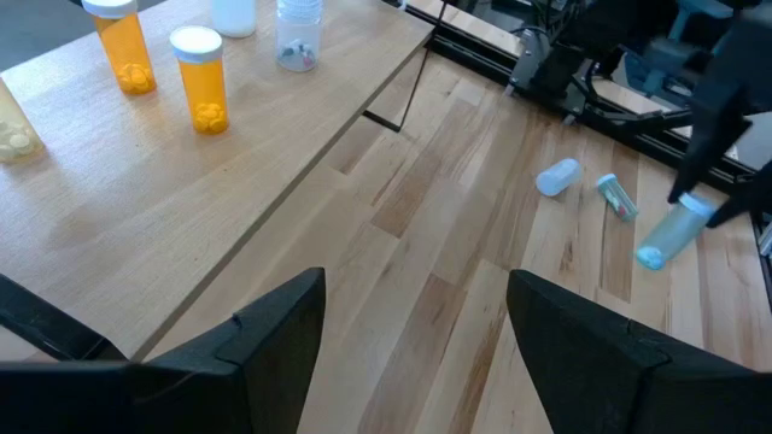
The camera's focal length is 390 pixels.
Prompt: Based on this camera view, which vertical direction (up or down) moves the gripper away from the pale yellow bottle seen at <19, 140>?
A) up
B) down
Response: B)

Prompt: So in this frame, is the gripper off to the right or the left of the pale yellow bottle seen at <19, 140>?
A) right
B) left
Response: A)

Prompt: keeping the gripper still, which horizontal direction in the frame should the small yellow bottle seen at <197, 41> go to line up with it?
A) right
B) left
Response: A)

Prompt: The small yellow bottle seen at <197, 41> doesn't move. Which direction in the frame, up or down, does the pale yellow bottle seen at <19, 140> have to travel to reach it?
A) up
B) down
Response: A)

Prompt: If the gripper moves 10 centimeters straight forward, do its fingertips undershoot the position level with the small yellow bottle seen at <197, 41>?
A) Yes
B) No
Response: A)

